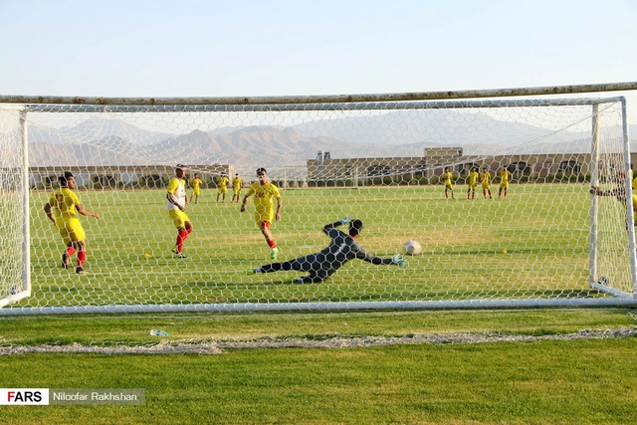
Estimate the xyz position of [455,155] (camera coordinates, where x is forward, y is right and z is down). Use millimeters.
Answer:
(9273, 2050, -850)

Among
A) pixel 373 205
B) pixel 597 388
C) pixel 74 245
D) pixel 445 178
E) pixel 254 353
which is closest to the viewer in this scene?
pixel 597 388

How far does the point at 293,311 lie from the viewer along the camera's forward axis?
707 centimetres

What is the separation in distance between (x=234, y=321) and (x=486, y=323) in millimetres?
2646

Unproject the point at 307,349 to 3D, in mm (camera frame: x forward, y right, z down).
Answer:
(5621, -104, 1247)

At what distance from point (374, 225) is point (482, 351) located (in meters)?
11.4

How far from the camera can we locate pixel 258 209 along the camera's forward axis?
11773mm

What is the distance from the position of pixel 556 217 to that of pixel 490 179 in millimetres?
8139

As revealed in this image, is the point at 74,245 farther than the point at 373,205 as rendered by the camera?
No

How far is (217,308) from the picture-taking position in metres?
6.50

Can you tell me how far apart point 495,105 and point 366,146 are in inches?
73.6

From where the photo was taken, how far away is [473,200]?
26219mm

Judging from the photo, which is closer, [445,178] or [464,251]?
[464,251]

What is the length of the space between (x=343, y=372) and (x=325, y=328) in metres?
1.29

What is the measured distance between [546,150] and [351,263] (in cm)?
363

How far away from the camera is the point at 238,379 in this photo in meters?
4.89

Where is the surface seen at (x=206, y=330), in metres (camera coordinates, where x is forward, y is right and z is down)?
(6.34, -1.15, 1.21)

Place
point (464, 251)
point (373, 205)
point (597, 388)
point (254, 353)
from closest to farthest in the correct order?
point (597, 388)
point (254, 353)
point (464, 251)
point (373, 205)

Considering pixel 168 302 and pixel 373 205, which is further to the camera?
pixel 373 205

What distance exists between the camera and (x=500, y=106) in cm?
684

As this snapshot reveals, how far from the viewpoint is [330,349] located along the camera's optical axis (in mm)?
5613

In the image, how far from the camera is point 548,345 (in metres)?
5.60

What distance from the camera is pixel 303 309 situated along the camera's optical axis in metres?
6.66
